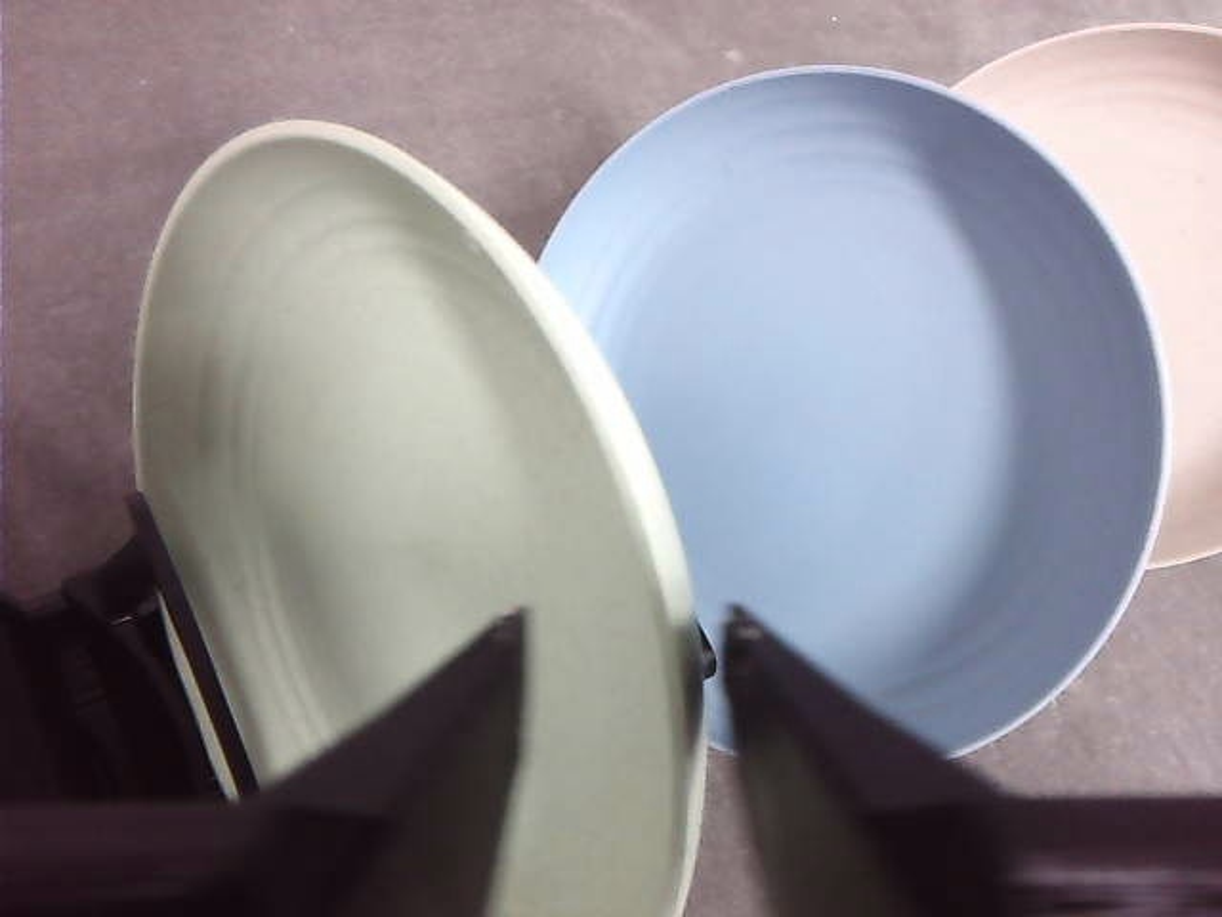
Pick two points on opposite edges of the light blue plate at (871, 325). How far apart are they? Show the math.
Actual size: about 18.4 cm
Opposite edges: (751, 76), (1034, 712)
Size in pixels = sqrt((1034 - 751)^2 + (712 - 76)^2) = 696 px
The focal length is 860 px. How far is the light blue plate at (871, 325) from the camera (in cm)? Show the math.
Distance from the camera = focal length * actual size / size in pixels = 860 * 18.4 / 696 = 22.7 cm
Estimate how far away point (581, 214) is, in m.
0.28
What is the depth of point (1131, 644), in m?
0.40
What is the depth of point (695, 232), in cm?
27.5
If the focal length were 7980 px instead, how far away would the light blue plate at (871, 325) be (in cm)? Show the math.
Distance from the camera = focal length * actual size / size in pixels = 7980 * 18.4 / 696 = 211.0 cm
